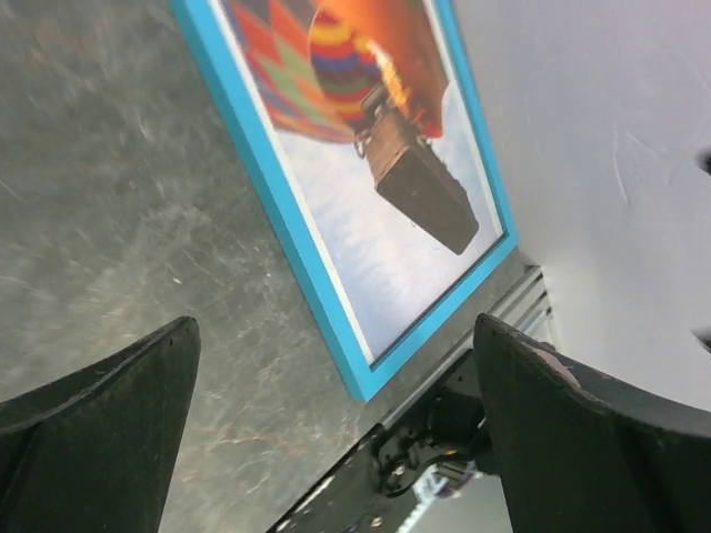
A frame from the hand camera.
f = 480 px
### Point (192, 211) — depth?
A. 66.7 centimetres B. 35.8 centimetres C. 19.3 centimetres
B

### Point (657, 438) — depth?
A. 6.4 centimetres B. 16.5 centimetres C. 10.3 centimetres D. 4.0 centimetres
A

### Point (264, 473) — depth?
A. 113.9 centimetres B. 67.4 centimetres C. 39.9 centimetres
C

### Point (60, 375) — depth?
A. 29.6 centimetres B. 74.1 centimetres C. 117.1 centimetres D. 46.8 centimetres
A

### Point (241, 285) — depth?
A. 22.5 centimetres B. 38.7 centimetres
B

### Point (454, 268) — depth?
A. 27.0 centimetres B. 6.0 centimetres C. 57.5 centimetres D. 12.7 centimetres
C

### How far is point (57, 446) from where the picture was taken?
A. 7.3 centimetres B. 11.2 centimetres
A

